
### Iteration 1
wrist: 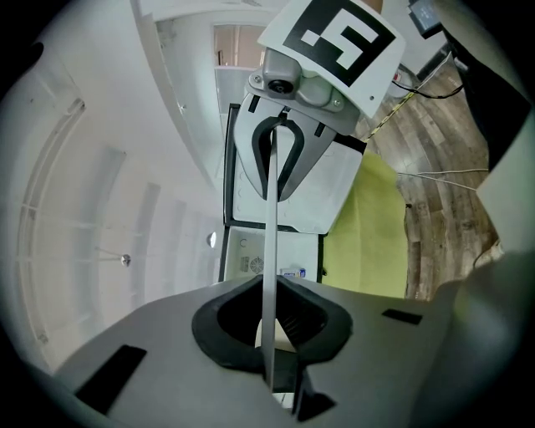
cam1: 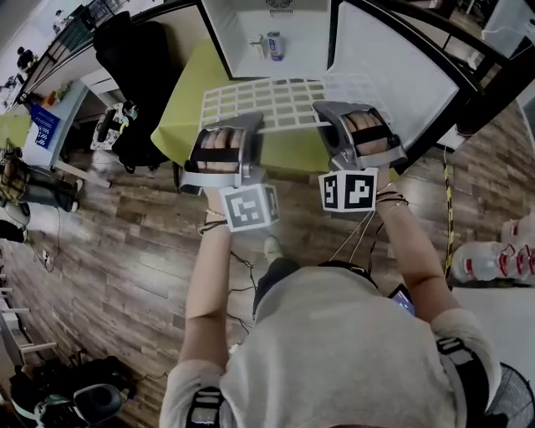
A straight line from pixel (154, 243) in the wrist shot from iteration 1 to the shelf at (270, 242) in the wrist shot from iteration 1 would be 3.62 m long.
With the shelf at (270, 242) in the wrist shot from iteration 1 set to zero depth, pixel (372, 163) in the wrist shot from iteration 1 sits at 0.37 m.

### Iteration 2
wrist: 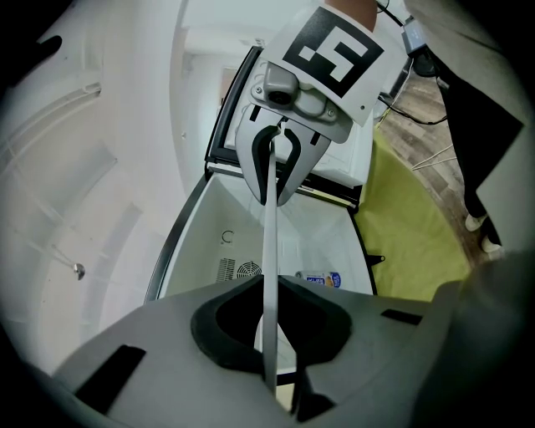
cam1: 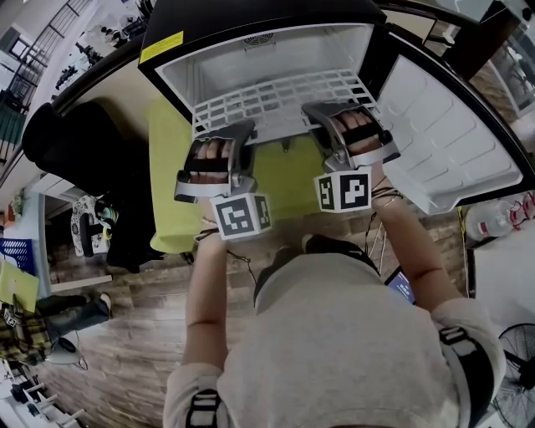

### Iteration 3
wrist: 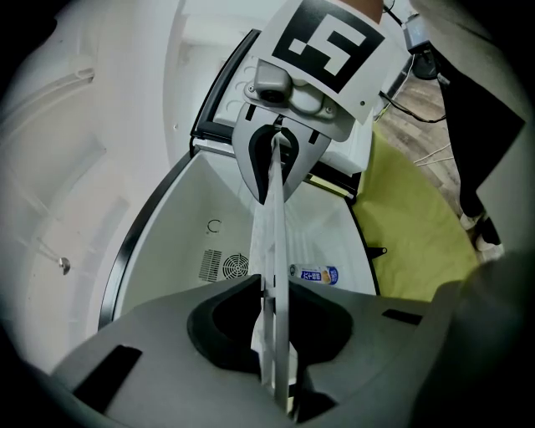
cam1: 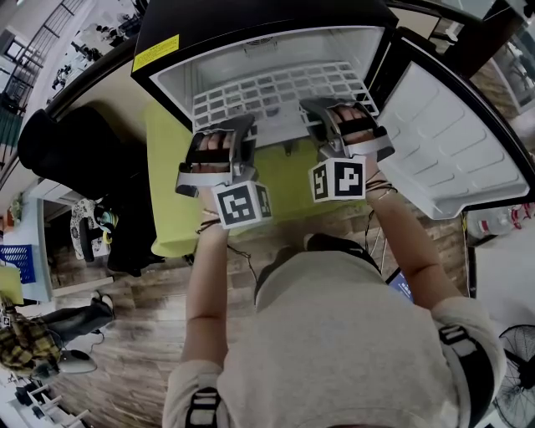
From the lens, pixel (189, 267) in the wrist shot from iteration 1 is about 3.09 m away.
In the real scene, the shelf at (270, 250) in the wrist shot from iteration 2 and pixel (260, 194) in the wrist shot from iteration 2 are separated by 0.07 m, point to point.
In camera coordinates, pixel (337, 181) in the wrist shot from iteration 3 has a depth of 0.32 m.
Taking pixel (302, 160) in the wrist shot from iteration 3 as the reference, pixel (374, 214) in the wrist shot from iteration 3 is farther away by 0.17 m.
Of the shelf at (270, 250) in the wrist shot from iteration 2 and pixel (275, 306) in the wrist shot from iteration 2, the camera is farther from the shelf at (270, 250) in the wrist shot from iteration 2.
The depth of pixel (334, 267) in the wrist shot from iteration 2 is 0.36 m.
